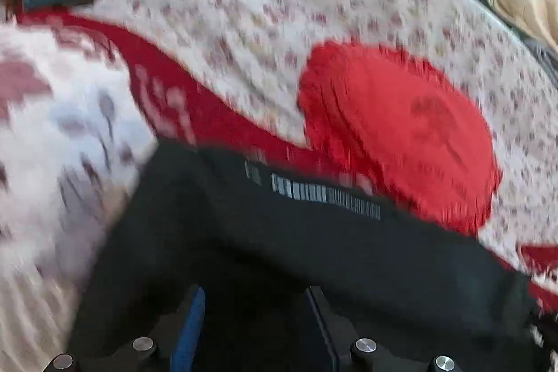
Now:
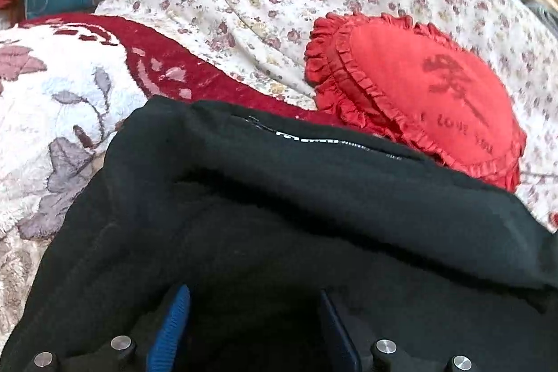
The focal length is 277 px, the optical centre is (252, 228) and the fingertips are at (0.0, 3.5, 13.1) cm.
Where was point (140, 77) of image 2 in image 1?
[142, 102]
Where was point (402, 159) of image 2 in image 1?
[380, 218]
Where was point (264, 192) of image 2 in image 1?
[260, 257]
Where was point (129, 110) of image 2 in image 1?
[132, 142]
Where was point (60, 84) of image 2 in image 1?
[66, 111]
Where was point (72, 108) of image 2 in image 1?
[79, 139]
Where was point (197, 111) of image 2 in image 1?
[204, 165]
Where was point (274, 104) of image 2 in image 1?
[268, 138]
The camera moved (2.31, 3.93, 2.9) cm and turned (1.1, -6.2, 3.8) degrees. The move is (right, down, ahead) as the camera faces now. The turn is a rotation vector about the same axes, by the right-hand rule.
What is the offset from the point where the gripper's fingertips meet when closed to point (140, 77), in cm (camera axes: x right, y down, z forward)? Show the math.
Match in image 1: (142, 102)
Lens distortion: too large to triangulate
Estimated depth ≈ 25.3 cm
Right of the camera ≈ -12.3 cm
Down from the camera ≈ -16.5 cm
From the fingertips = (right, down, depth) − fingertips = (-12.3, -16.5, 25.3) − (0.0, 3.5, 13.1) = (-12.3, -20.0, 12.2) cm
Would the fingertips close on that exact spot? no
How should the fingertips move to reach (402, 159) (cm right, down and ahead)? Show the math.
Match in image 1: (380, 218)
Lens distortion: too large to triangulate
Estimated depth ≈ 19.3 cm
Right of the camera ≈ 12.0 cm
Down from the camera ≈ -5.5 cm
From the fingertips = (right, down, depth) − fingertips = (12.0, -5.5, 19.3) − (0.0, 3.5, 13.1) = (12.0, -9.0, 6.2) cm
Would the fingertips close on that exact spot? no
